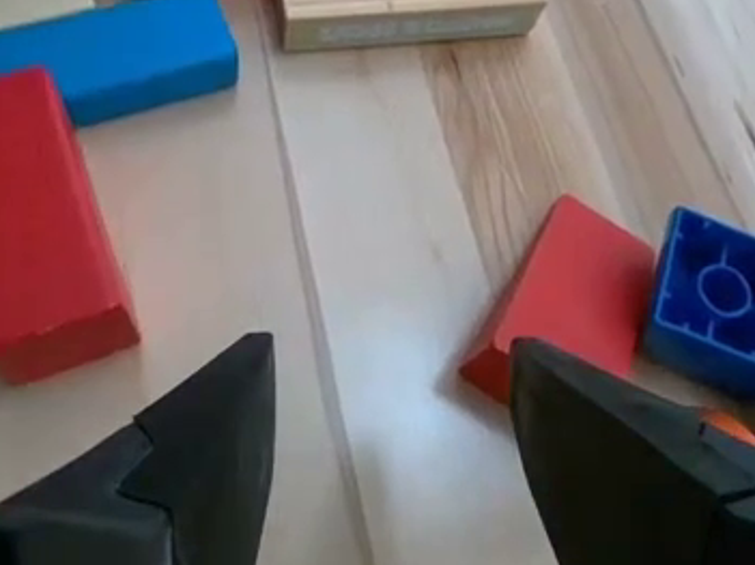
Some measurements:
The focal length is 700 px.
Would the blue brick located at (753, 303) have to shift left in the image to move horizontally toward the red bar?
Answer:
Yes
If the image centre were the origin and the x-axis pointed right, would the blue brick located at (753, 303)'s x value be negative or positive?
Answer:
Positive
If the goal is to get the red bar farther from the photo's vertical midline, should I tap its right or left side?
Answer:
Right
